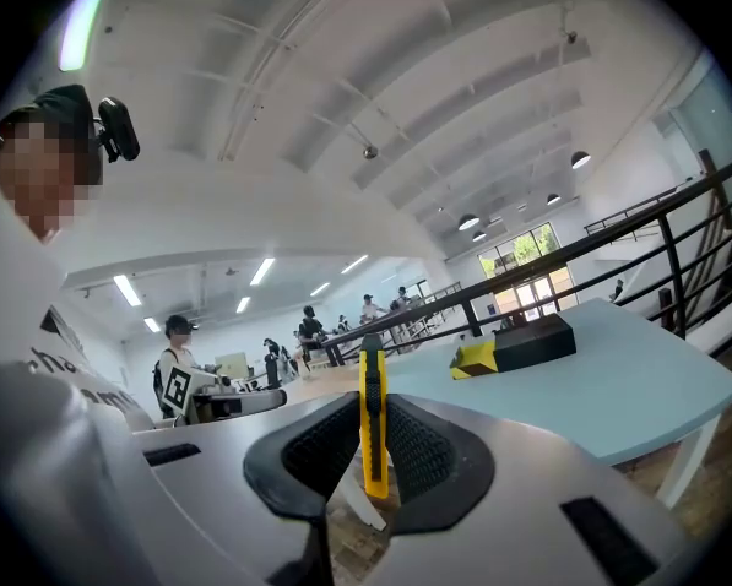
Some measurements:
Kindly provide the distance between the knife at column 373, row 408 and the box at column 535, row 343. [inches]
It comes to 21.4 inches.
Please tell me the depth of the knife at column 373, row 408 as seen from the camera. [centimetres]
It's 9.2 centimetres away.
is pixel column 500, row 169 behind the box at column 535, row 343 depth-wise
Yep.
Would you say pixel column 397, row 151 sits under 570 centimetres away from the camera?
Yep.
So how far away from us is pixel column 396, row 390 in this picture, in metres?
Somewhere near 0.693 metres.
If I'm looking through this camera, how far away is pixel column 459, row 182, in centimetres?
366.9 centimetres.
